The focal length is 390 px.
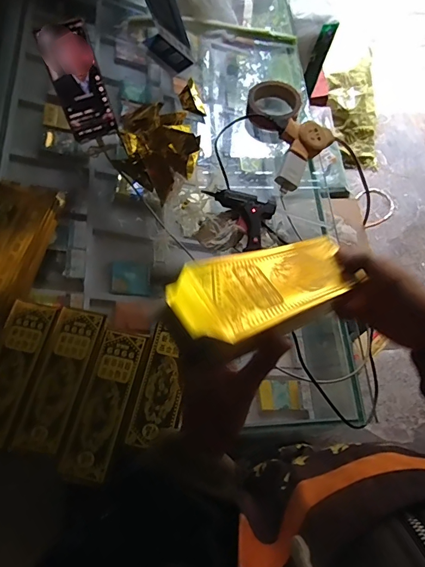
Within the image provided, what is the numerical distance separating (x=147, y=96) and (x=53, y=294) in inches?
19.84

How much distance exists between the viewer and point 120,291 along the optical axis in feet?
2.27

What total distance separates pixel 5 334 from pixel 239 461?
13.75 inches

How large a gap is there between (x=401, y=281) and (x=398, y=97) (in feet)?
6.90

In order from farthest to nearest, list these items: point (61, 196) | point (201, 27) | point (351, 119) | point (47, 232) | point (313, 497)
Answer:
point (351, 119) → point (201, 27) → point (61, 196) → point (47, 232) → point (313, 497)

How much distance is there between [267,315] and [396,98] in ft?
7.36

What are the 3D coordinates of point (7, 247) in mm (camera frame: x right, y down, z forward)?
(-301, -51, 586)

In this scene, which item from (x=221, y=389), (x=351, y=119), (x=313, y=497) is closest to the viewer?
(x=313, y=497)

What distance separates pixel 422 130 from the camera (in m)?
1.78

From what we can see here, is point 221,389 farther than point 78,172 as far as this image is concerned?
No

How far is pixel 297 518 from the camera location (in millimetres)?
262

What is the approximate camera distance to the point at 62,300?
0.64 meters

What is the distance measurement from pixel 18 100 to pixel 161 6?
0.32m

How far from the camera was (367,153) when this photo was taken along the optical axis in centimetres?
170.8

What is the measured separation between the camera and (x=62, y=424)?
1.577ft

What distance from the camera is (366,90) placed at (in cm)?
160.7

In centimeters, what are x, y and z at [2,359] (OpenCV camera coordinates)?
(-27.3, 10.0, 51.2)

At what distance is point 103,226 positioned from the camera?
74.1 centimetres

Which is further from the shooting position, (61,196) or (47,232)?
(61,196)

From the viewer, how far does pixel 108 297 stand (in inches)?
26.89

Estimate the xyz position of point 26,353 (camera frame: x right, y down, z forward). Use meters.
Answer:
(-0.245, 0.093, 0.518)

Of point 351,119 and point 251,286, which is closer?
point 251,286

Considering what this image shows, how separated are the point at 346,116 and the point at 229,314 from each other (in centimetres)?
159.6
